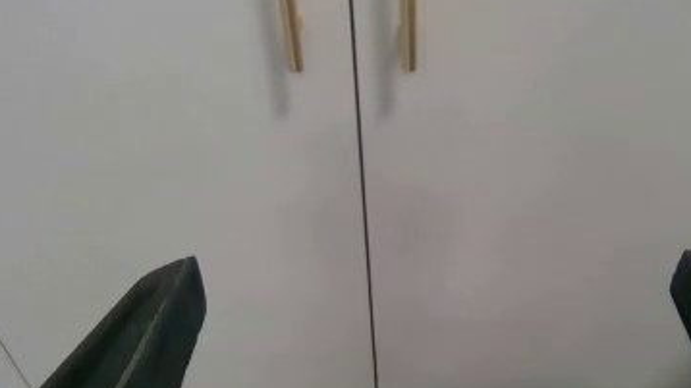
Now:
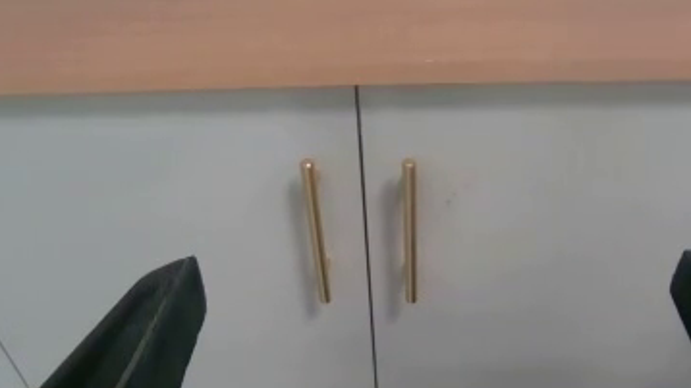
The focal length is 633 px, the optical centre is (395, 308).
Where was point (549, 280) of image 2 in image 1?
[585, 51]
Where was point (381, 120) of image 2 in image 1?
out of view
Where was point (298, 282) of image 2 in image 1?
[262, 52]
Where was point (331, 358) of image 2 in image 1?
[308, 179]
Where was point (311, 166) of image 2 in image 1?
out of view
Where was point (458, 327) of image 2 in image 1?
[468, 129]
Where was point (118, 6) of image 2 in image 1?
out of view
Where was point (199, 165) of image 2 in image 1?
out of view
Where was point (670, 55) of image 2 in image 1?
out of view
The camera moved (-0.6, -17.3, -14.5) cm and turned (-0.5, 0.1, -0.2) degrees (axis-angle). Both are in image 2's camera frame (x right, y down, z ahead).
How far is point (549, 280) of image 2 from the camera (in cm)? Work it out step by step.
Match in image 1: (585, 51)
Lens distortion: small
Without the rotation = (585, 51) rotated by (0.5, -0.1, 0.2) degrees = (585, 45)
Disparity in y = 45 − 280 = -235 px
Pixels from centre = 45 − 308 = -263 px
Depth = (focal length × move down − pixels from centre × move ahead) / disparity = (633 × (-17.3) − (-263) × (-14.5)) / (-235) = (-10950.9 − 3813.5) / (-235) = -14764.4 / (-235) = 62.8 cm
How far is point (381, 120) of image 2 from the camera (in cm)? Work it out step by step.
Match in image 1: out of view, so can't triangulate
Estimated depth ≈ 50.2 cm
